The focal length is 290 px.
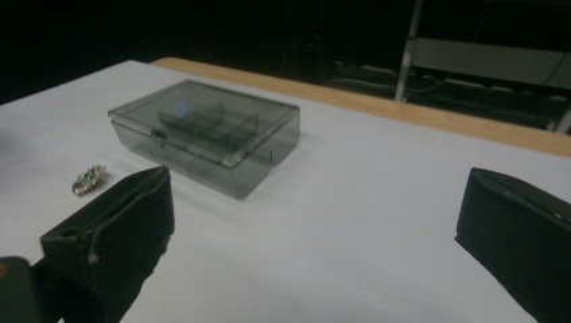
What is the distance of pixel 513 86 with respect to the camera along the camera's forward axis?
178.5 cm

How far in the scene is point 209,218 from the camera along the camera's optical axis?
26.8 cm

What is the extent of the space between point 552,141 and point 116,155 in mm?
551

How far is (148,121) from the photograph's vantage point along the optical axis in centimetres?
31.1

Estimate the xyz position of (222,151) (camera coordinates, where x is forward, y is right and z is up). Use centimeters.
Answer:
(26.1, -5.5, 0.9)

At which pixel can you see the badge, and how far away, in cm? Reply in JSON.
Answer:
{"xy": [88, 179], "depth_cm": 29.9}

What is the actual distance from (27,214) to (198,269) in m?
0.191

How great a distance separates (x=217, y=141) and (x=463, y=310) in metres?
0.234

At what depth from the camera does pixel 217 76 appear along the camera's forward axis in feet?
1.962

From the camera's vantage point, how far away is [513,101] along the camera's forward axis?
67.99 inches

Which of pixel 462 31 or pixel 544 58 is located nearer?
pixel 544 58

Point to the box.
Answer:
[205, 133]

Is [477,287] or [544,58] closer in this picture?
[477,287]

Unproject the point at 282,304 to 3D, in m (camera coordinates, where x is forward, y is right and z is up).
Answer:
(0.204, -0.002, -0.101)

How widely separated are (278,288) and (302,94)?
1.208ft

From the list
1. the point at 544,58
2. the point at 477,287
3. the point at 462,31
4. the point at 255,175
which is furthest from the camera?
the point at 462,31

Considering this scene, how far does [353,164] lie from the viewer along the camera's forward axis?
1.064ft

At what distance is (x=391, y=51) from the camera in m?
2.063

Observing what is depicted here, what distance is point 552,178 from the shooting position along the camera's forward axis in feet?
0.978
